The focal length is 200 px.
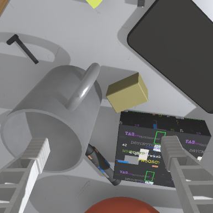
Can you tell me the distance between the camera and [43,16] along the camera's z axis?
22.6 centimetres

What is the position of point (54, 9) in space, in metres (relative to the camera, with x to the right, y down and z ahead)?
(-0.056, -0.104, 0.221)

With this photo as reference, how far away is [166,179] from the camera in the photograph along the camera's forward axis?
0.965 feet

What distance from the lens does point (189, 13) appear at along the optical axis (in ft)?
0.64

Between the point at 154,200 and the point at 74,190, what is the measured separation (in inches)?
6.16

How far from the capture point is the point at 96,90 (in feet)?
0.82

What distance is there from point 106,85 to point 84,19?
82 mm

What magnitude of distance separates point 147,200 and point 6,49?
0.35 meters

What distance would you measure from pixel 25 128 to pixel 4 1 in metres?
1.09

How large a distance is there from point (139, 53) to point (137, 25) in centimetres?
3.0

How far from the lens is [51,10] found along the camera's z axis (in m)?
0.22

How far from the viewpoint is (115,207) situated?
326 mm

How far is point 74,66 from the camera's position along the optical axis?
253 mm

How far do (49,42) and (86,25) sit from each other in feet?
0.16

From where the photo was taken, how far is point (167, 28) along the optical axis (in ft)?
0.68

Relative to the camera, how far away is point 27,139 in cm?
23.3

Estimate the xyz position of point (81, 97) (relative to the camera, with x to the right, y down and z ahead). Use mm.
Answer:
(-21, -8, 177)

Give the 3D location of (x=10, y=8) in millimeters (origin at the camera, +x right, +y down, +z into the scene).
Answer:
(-105, -108, 227)
